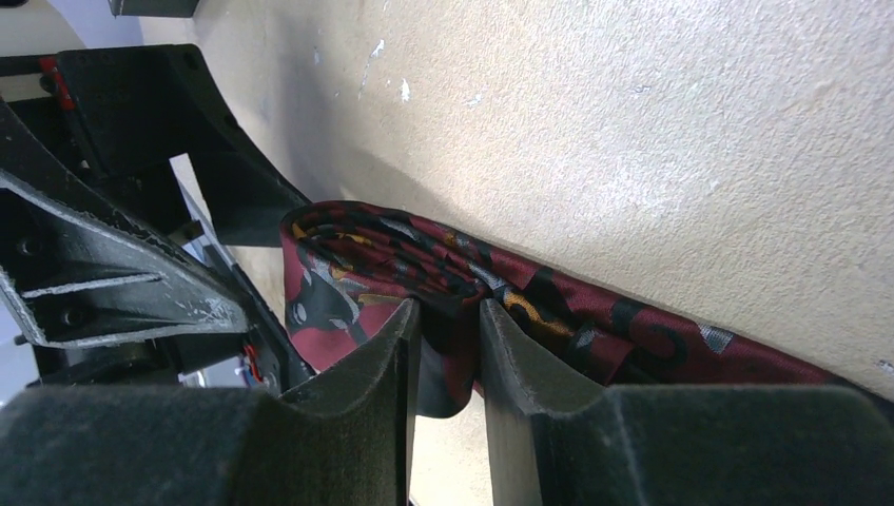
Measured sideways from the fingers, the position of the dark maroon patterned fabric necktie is 2.8 cm to the left.
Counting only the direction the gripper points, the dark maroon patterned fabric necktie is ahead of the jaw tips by 2.3 cm.
